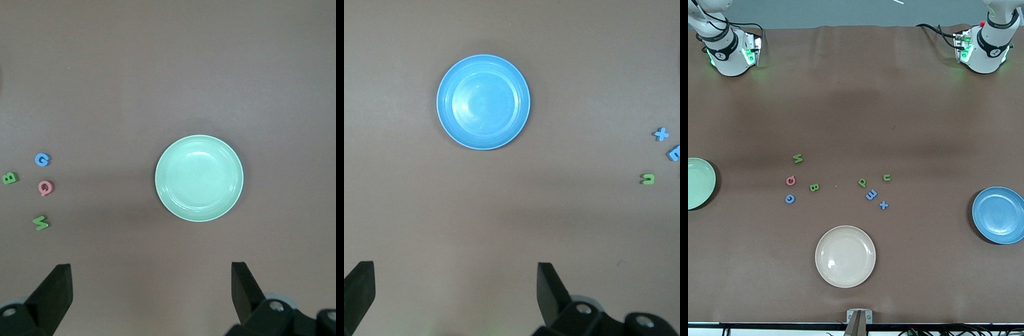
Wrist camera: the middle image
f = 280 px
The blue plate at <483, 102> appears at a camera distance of 606 mm.
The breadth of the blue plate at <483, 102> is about 201 mm.
